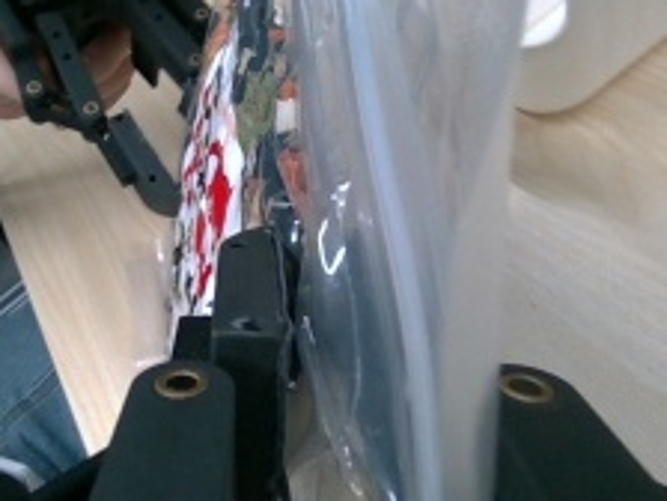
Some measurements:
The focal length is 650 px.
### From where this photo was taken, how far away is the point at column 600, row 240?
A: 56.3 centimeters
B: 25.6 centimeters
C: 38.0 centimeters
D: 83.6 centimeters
B

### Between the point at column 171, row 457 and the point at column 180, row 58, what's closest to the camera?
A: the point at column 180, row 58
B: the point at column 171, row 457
B

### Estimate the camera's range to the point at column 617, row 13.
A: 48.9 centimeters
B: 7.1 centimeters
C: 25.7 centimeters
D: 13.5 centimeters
C

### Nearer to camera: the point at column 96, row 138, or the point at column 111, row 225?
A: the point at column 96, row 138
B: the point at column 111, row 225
A

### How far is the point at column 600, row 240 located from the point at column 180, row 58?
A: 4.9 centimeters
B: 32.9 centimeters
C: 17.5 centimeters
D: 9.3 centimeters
C

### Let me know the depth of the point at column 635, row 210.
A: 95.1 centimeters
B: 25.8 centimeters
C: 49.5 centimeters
B

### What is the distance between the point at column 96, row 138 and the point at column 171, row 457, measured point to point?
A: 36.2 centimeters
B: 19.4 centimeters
B

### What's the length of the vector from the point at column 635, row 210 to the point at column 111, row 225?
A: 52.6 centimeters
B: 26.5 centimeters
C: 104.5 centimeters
B

